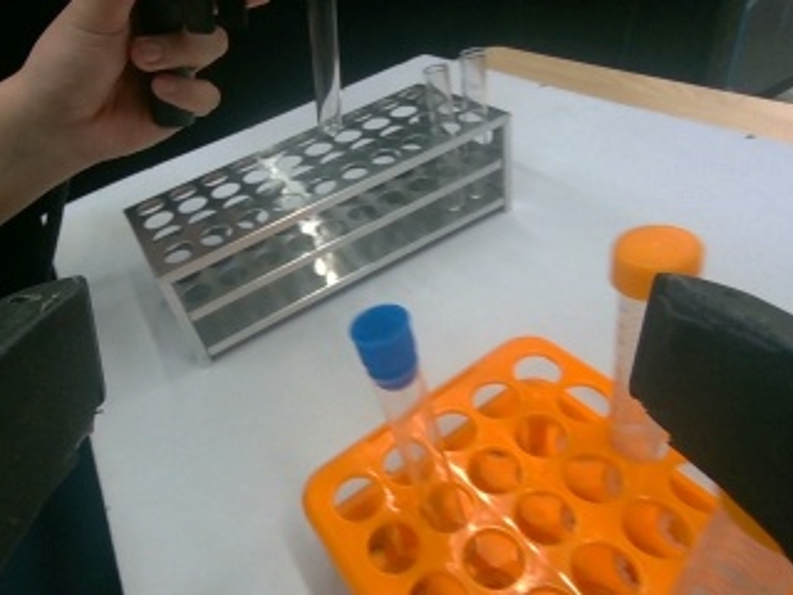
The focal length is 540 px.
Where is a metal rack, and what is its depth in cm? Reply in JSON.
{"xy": [296, 219], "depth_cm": 31.1}
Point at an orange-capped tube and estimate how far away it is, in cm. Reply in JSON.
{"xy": [657, 249], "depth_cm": 13.7}
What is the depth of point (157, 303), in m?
0.400
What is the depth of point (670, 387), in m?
0.078
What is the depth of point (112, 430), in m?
0.314
